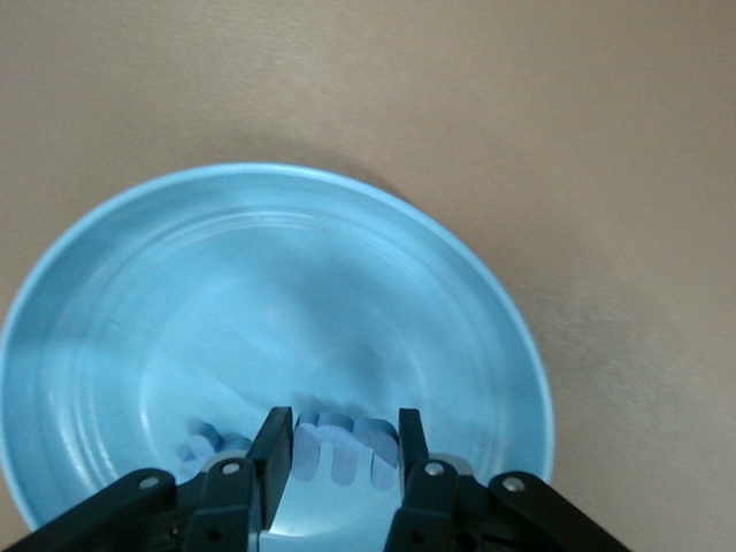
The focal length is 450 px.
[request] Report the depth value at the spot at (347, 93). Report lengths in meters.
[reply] 0.156 metres.
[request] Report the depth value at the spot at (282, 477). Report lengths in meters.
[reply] 0.145 metres.
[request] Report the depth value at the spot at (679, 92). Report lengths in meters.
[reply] 0.153 metres.
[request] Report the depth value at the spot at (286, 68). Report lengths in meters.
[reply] 0.155 metres.
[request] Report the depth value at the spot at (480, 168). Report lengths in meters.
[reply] 0.161 metres.
